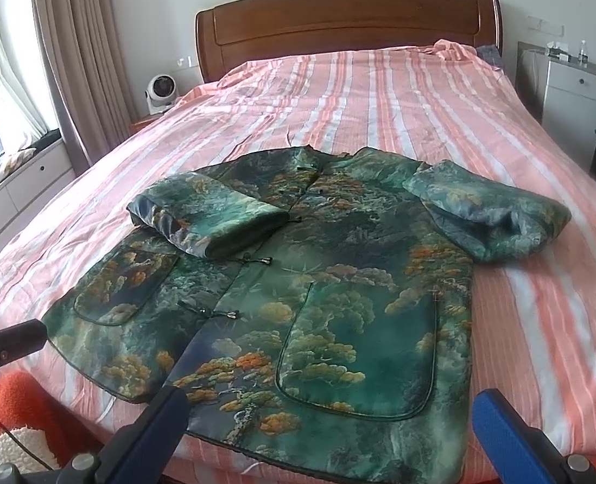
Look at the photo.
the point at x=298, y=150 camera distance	76 cm
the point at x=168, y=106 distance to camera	221 cm
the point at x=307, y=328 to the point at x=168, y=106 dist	242 cm
